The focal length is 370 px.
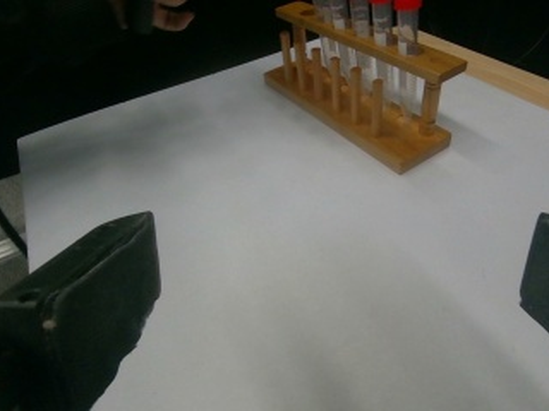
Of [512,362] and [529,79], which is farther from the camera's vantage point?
[529,79]

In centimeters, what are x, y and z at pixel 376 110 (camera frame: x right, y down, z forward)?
(9.3, -8.6, 33.1)

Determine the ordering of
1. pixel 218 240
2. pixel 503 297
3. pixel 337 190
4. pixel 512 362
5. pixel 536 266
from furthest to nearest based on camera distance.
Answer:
pixel 337 190
pixel 218 240
pixel 503 297
pixel 512 362
pixel 536 266

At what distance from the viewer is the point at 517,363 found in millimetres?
205

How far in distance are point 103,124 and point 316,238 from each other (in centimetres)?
31.7

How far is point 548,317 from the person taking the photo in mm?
76

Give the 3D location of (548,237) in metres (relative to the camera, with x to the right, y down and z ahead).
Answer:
(0.059, 0.007, 0.076)

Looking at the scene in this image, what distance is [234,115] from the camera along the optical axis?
1.436 feet

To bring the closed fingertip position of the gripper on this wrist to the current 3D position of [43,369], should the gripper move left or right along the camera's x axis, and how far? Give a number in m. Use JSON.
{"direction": "left", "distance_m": 0.052}

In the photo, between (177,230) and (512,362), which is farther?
(177,230)

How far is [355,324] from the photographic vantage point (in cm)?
23.7

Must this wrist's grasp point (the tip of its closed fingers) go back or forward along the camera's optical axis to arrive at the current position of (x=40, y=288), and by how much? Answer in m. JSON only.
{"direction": "back", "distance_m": 0.051}

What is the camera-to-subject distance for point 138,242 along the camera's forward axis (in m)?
0.08

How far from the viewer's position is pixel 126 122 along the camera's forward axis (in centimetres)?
45.7

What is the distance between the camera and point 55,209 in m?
0.36

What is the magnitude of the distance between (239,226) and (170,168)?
115 mm

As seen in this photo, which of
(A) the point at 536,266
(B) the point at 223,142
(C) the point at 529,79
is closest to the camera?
(A) the point at 536,266

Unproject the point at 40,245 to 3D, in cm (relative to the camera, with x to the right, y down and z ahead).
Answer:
(-19.6, 3.4, 32.6)

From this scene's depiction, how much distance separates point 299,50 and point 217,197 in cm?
20.4

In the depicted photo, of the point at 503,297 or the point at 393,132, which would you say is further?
the point at 393,132

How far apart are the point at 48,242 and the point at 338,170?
0.26 meters

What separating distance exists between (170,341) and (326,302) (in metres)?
0.10

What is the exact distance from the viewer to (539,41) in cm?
123.8

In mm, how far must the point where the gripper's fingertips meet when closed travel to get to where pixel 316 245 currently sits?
177

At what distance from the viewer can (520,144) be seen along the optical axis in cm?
33.7

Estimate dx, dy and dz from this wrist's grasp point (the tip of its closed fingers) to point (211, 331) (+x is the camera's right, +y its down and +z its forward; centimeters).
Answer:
(-5.8, 7.6, 13.6)

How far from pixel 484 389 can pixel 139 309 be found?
0.20 meters
